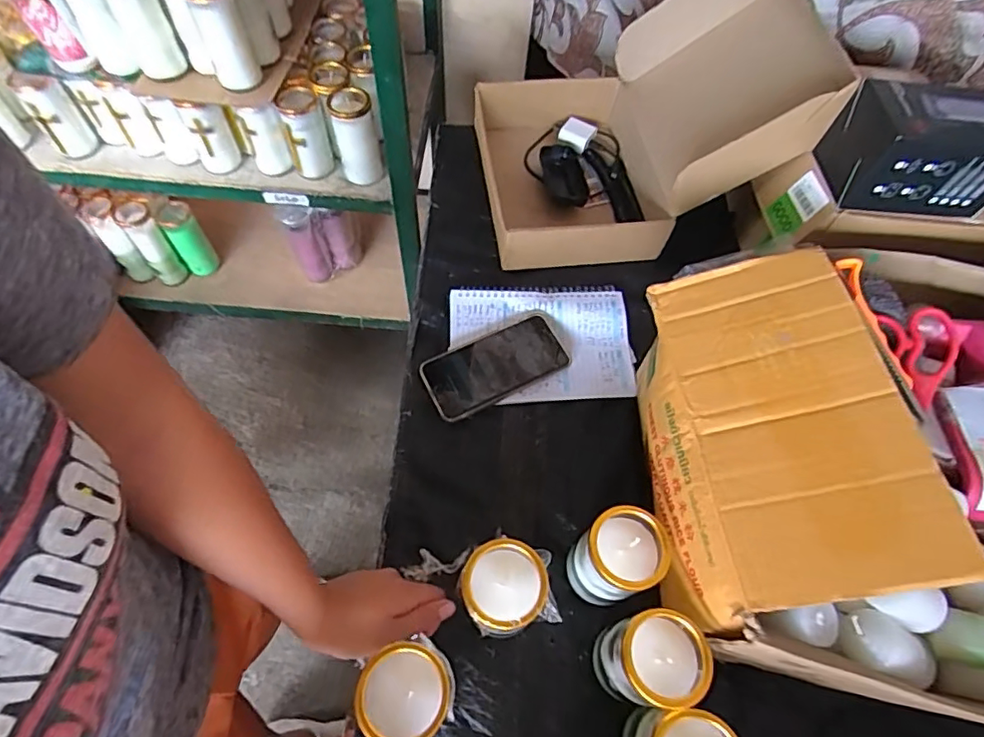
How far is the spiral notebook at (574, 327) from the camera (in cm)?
64.0
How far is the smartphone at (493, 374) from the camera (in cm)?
62.1
